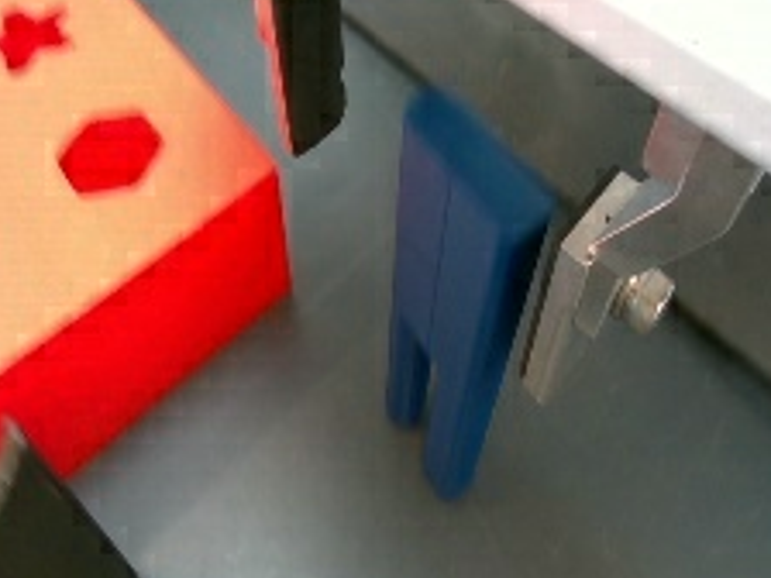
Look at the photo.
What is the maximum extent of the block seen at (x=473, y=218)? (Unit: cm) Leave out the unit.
10.0
